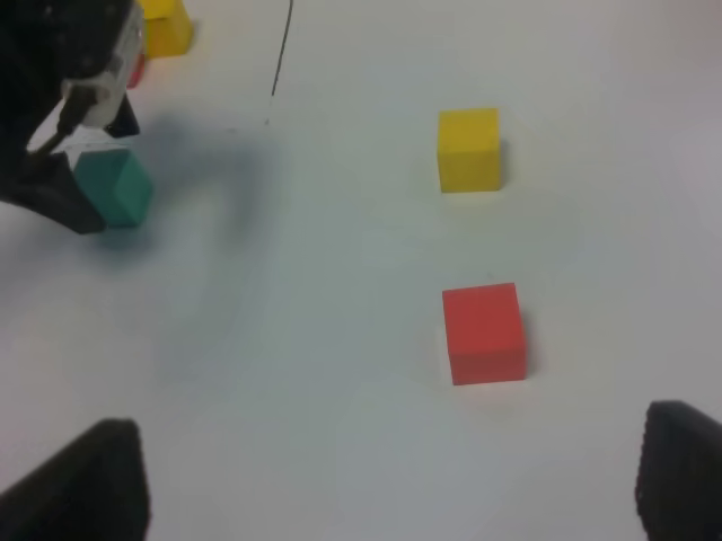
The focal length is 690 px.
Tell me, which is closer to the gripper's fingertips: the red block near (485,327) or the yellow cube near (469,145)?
The red block
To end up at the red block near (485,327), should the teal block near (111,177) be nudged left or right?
Right
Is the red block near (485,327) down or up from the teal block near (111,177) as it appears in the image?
Down
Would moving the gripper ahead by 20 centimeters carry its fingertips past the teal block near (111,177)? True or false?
False
